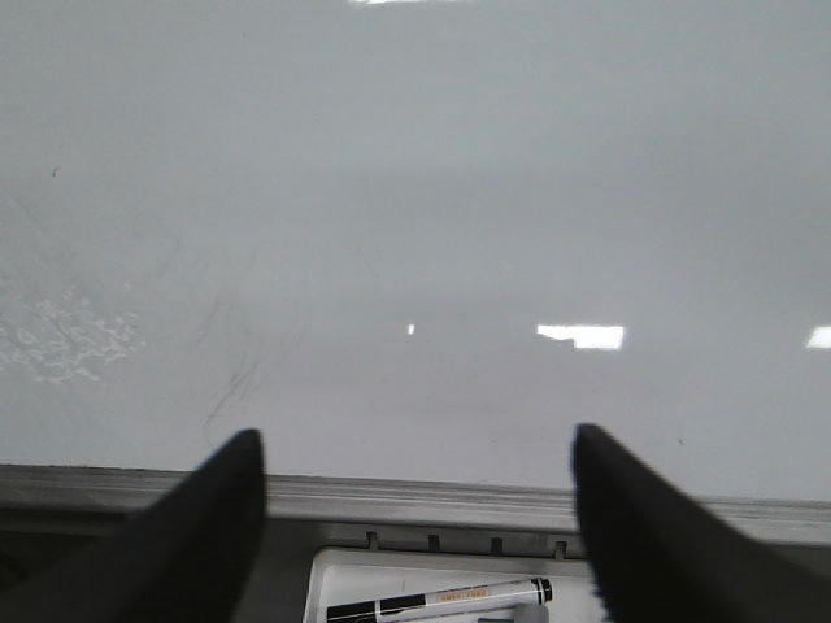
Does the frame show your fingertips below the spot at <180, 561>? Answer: No.
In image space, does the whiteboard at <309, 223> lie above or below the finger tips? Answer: Above.
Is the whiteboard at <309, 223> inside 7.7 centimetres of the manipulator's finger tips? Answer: No.
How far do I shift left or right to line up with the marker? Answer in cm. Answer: right by 5.4
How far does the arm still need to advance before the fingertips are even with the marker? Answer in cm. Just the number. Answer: 21.2
